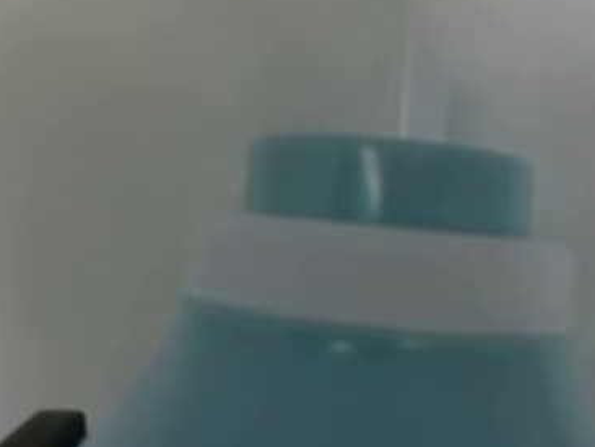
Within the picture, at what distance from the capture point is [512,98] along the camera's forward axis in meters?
0.15

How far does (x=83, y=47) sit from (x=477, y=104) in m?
0.06

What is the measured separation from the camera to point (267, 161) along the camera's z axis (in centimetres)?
15.9

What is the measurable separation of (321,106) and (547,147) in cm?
3.6

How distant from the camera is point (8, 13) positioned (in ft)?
0.55

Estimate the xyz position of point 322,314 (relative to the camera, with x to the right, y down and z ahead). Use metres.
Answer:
(0.004, 0.015, 0.159)

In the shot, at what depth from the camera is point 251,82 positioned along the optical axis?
0.517ft

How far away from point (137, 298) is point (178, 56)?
3.9 cm

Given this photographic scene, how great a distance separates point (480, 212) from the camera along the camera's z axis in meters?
0.15

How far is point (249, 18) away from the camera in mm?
158

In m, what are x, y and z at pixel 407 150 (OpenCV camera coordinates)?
(0.017, -0.012, 0.156)

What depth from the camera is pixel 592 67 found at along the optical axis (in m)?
0.15

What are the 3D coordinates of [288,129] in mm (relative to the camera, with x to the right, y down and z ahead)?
(-1, -15, 157)

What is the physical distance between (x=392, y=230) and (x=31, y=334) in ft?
0.20

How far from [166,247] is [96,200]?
0.045 ft

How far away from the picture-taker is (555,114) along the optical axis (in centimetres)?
14.7

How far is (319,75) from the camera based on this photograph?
156 millimetres

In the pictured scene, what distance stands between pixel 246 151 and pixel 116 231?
0.080 feet
